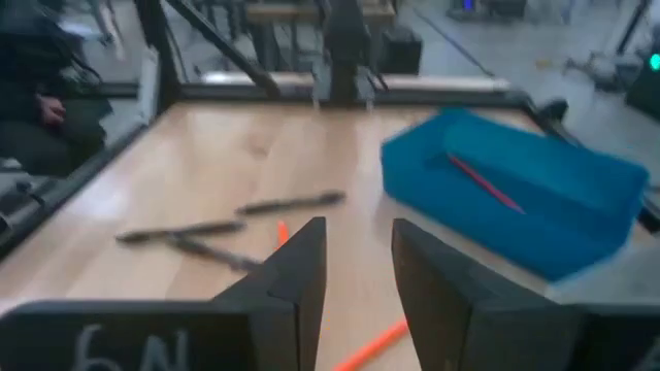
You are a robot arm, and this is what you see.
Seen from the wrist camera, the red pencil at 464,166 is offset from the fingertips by 0.191 m to the right.
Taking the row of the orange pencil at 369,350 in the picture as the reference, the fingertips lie above it.
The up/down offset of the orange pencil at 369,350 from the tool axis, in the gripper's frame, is 0.166 m down.
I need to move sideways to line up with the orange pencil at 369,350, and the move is 0.022 m to the right.
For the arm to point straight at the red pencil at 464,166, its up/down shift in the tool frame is 0.094 m down.
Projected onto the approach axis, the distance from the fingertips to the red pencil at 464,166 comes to 0.381 m.
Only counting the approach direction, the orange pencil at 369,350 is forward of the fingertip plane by 0.110 m.
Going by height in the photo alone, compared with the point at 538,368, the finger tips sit higher.
